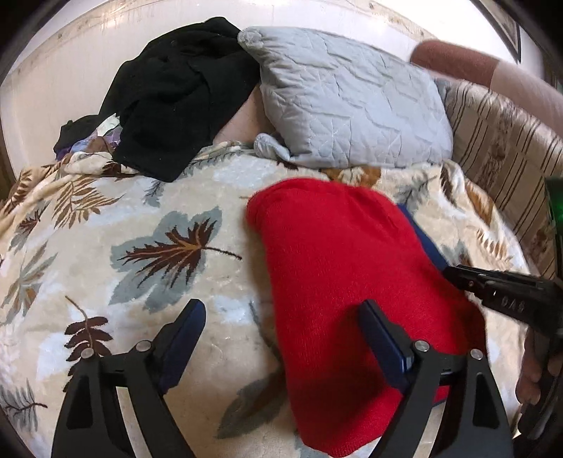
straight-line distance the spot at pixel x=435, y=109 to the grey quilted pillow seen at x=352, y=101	35.0 cm
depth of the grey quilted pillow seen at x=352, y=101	32.5 cm
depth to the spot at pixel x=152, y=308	16.4 cm
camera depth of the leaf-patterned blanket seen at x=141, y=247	21.1 cm
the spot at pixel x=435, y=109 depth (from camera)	41.4 cm
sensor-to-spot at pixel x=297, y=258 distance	15.2 cm
